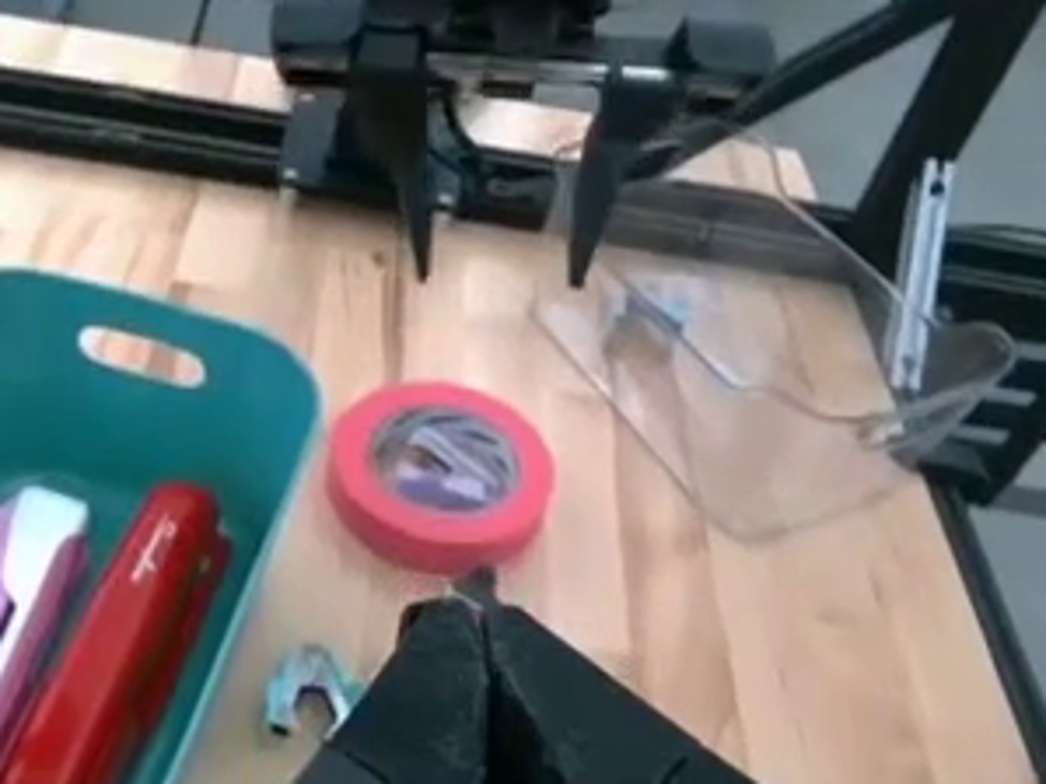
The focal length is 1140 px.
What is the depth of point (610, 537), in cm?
61.7
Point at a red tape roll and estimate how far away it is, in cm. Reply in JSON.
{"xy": [446, 516], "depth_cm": 57.6}
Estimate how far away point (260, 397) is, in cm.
51.0
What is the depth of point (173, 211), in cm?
75.8
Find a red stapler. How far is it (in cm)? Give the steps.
Location: (96, 715)
Endpoints: (65, 648), (166, 702)
Size in pixels = √((166 − 65)² + (702 − 648)²) = 115 px
Real size ≈ 4.8 cm
Depth = focal length × real size ÷ size in pixels = 1140 × 4.8 ÷ 115 = 47.6 cm
